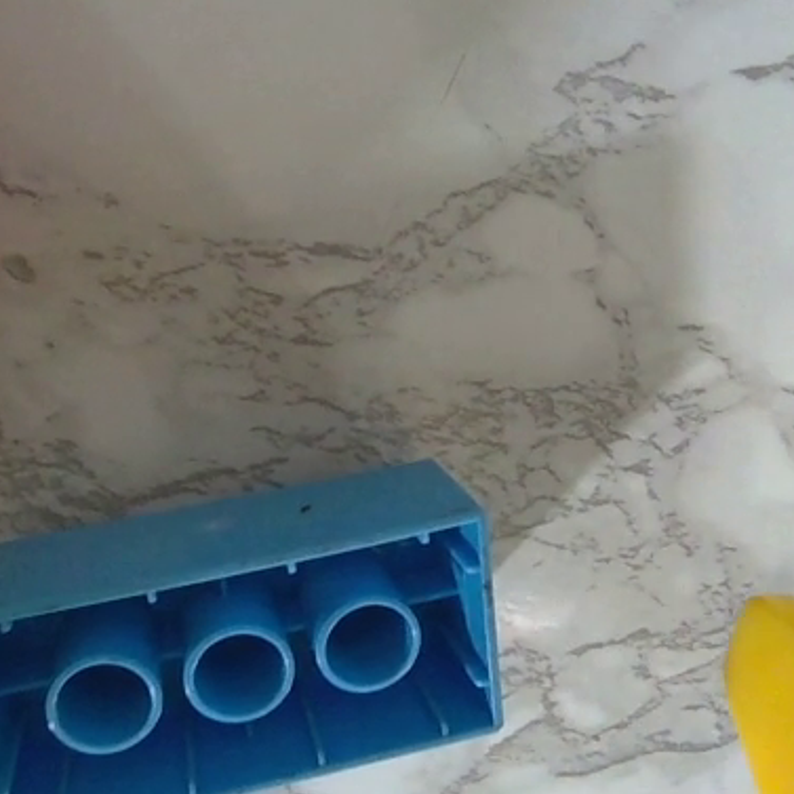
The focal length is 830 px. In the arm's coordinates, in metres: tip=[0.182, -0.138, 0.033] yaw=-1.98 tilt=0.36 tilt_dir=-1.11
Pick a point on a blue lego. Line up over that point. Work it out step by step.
Blue lego: pixel (220, 687)
Where the gripper would land: (322, 618)
Offset right in the picture ~ -0.012 m
Offset up in the picture ~ -0.008 m
Picture right, in the arm's axes = (cos(yaw), sin(yaw)) = (cos(-1.98), sin(-1.98)) = (-0.398, -0.917)
Picture up, in the arm's axes = (-sin(yaw), cos(yaw)) = (0.917, -0.398)
Move = offset right * picture right + offset up * picture up = -0.012 * (-0.398, -0.917) + (-0.008) * (0.917, -0.398) = (-0.003, 0.014) m
New position = tip + move = (0.182, -0.138) + (-0.003, 0.014) = (0.179, -0.124) m
Distance to move = sqrt((-0.003)**2 + 0.014**2) = 0.014 m
Already lined up (within 0.02 m)? 0.014 < 0.02, so yes
